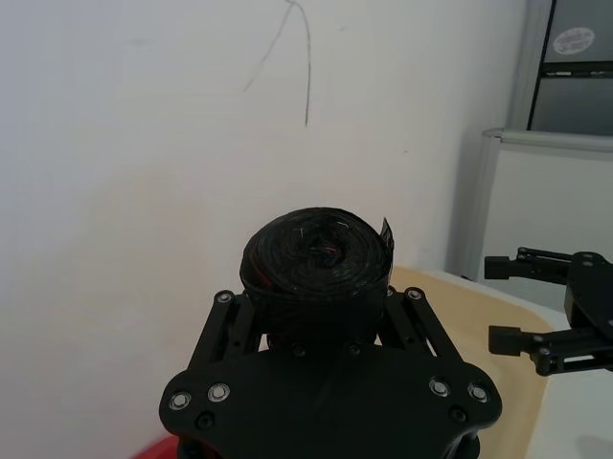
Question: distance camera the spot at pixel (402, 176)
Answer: Approximately 57.2 centimetres

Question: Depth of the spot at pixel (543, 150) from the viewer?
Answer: Approximately 65.4 centimetres

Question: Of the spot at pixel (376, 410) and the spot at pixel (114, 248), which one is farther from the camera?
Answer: The spot at pixel (114, 248)

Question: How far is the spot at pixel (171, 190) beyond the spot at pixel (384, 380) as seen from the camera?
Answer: Approximately 18.3 centimetres

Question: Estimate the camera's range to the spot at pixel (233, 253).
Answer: Approximately 36.0 centimetres

